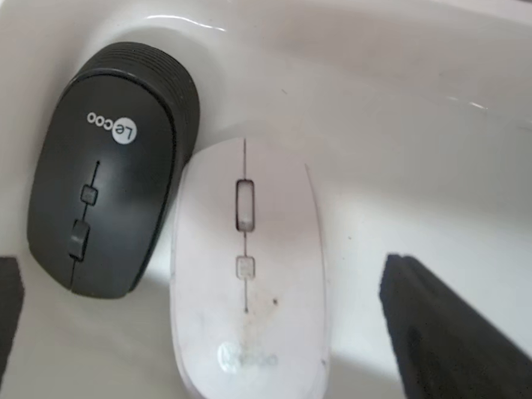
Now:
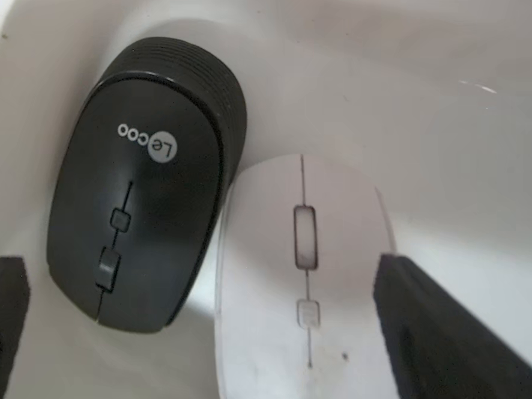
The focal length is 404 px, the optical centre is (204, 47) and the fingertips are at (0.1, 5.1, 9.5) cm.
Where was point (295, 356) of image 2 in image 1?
[233, 303]
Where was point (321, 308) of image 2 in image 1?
[256, 262]
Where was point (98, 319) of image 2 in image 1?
[71, 288]
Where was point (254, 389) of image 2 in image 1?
[201, 334]
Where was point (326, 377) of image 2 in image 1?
[260, 320]
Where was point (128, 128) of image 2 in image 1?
[96, 115]
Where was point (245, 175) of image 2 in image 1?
[197, 156]
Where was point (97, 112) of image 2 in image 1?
[70, 103]
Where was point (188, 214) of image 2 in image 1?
[146, 190]
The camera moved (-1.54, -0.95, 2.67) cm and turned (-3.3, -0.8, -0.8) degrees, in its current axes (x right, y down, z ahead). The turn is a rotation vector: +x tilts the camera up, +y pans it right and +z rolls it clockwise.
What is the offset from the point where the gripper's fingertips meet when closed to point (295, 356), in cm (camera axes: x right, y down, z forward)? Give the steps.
In image 1: (233, 303)
Lens distortion: small
Corrected for the turn = (233, 303) rotated by (3.3, 0.8, 0.8) degrees = (234, 272)
Shift in y = 272 - 356 = -84 px
Pixels from centre = 272 - 47 = 225 px
Depth = (focal length * move down - pixels from centre * move ahead) / shift = (404 * (-0.95) - 225 * 2.67) / (-84) = (-383.8 - 600.75) / (-84) = -984.55 / (-84) = 11.7 cm
Right of the camera ~ 2.7 cm
Down from the camera ~ 8.4 cm
Offset = (right, down, depth) - fingertips = (2.7, 8.4, 11.7) - (0.1, 5.1, 9.5) = (2.6, 3.3, 2.2) cm
Between the fingers? no
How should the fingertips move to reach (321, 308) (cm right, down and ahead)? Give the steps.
In image 1: (256, 262)
Lens distortion: small
Corrected for the turn = (256, 262) rotated by (3.3, 0.8, 0.8) degrees = (257, 234)
Shift in y = 234 - 308 = -74 px
Pixels from centre = 234 - 47 = 187 px
Depth = (focal length * move down - pixels from centre * move ahead) / shift = (404 * (-0.95) - 187 * 2.67) / (-74) = (-383.8 - 499.29) / (-74) = -883.09 / (-74) = 11.9 cm
Right of the camera ~ 3.5 cm
Down from the camera ~ 7.2 cm
Offset = (right, down, depth) - fingertips = (3.5, 7.2, 11.9) - (0.1, 5.1, 9.5) = (3.4, 2.1, 2.4) cm
Between the fingers? no
